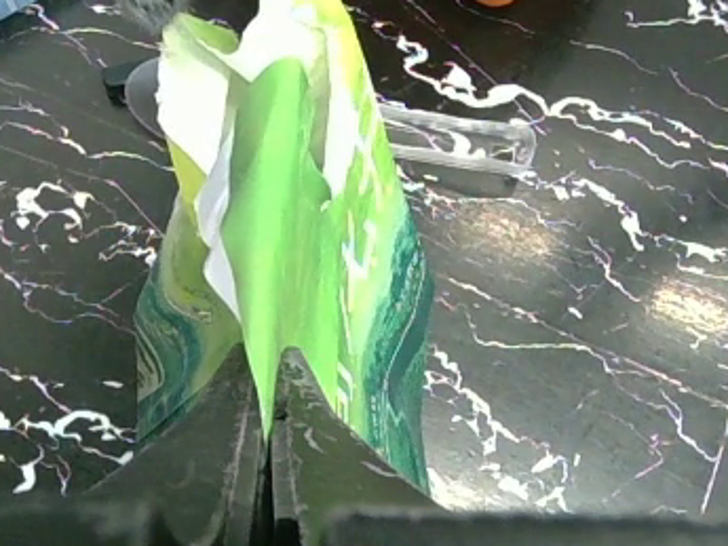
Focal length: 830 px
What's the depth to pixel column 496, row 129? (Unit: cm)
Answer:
The depth is 49 cm.
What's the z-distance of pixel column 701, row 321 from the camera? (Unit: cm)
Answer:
46 cm, roughly.
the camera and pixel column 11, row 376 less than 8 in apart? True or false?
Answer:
false
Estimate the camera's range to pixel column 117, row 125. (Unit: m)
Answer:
0.47 m, roughly.
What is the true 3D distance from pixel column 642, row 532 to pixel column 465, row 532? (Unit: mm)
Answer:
It's about 7 mm.
